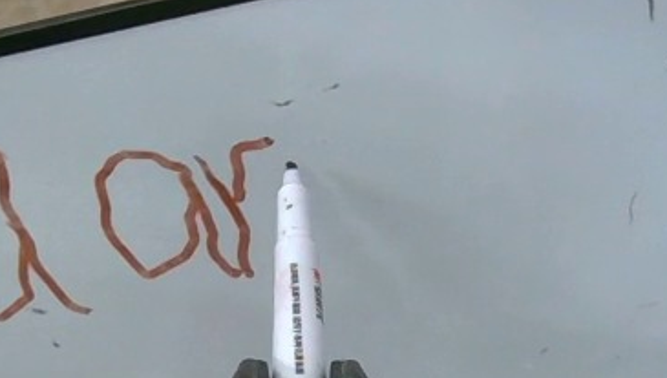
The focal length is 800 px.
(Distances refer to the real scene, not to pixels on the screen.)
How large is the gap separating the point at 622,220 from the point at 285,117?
10.0cm

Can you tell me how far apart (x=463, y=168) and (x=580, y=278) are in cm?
5.4

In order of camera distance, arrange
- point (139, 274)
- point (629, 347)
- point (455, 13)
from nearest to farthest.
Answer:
point (455, 13) → point (139, 274) → point (629, 347)

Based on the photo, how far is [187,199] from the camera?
21.9 cm

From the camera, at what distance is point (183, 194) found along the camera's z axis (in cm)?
21.8

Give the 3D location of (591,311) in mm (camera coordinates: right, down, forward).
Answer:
(79, 38, 244)

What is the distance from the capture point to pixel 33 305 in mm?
234

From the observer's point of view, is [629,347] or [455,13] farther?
[629,347]

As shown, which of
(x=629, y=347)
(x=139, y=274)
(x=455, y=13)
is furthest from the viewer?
(x=629, y=347)

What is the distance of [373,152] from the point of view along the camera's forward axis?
0.21 metres

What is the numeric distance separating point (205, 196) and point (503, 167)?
8.1 centimetres

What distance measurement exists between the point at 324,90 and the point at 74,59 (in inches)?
2.45

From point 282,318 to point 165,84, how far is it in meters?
0.08

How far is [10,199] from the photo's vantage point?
0.709ft

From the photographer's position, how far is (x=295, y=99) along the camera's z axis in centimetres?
20.6

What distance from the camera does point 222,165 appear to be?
8.44 inches

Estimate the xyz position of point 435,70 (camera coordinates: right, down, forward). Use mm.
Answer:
(25, -29, 204)

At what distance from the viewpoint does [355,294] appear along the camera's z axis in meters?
0.24

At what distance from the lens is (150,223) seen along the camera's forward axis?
0.729 feet

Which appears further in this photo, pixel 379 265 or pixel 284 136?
pixel 379 265

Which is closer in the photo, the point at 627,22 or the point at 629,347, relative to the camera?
the point at 627,22

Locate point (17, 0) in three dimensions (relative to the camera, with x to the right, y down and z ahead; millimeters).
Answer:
(-179, -105, 459)

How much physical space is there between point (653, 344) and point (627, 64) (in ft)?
0.32
